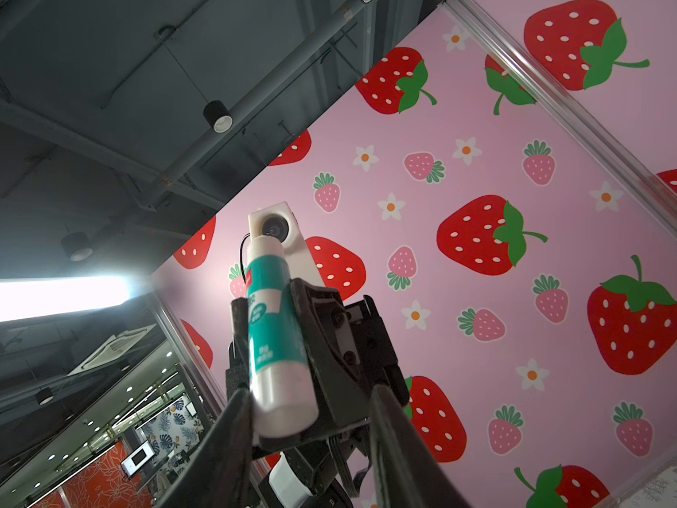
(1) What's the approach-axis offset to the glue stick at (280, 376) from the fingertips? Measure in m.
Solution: 0.005 metres
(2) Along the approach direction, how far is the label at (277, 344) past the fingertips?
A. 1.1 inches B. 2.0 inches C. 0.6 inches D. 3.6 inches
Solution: C
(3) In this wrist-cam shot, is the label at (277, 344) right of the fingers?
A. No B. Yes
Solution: A
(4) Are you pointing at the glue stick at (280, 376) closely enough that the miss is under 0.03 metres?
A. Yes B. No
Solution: A
